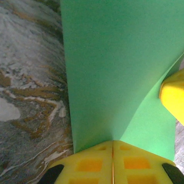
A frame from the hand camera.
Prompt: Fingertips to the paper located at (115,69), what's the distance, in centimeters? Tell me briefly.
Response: From the fingertips, the distance to the paper located at (115,69) comes to 5.0 cm.

